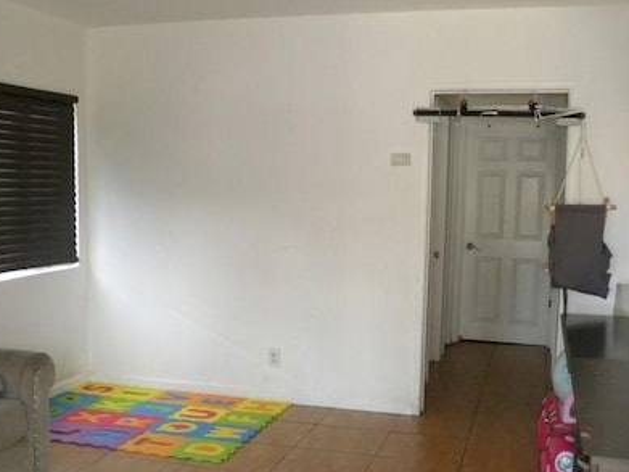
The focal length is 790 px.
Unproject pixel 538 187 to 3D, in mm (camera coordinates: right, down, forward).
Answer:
(1938, -413, 6869)

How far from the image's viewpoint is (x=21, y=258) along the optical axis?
4783 millimetres

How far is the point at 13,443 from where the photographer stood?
10.9 feet

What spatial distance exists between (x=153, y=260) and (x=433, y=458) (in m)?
2.35

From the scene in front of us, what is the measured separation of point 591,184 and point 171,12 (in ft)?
8.78

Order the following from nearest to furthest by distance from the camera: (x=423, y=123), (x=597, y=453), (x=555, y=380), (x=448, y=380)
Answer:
1. (x=597, y=453)
2. (x=555, y=380)
3. (x=423, y=123)
4. (x=448, y=380)

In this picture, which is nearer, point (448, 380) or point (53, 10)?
point (53, 10)

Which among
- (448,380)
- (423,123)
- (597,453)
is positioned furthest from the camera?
(448,380)

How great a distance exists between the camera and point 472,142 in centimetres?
700

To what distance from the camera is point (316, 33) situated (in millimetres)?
4903

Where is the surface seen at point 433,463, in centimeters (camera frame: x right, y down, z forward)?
(62, 118, 402)

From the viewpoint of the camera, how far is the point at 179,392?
17.3ft

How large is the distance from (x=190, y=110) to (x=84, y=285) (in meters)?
1.42

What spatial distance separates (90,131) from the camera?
541cm

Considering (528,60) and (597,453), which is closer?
(597,453)

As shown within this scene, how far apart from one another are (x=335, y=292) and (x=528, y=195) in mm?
2673

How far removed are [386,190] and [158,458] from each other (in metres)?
2.07

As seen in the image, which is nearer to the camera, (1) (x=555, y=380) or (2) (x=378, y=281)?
(1) (x=555, y=380)

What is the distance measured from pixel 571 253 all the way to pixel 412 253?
0.94m

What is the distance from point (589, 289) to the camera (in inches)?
172

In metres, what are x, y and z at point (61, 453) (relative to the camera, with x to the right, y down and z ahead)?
(-1.34, 1.15, 4.09)

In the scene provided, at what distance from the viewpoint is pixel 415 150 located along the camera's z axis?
4754mm

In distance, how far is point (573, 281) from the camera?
436cm
